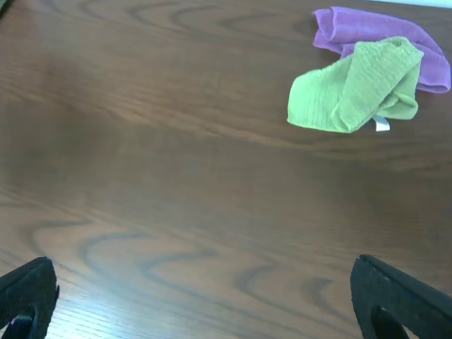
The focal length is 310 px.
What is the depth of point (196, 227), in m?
0.453
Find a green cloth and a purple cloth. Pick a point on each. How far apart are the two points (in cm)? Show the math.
Green cloth: at (362, 88), depth ≈ 45.7 cm
Purple cloth: at (348, 26), depth ≈ 50.1 cm
Offset in the image plane ≈ 11.4 cm
Depth offset = 50.1 − 45.7 = 4.4 cm
Distance = √(offset in the image plane² + depth offset²) = √(11.4² + 4.4²) = 12.2 cm
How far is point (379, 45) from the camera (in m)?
0.458
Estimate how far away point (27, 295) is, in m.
0.081
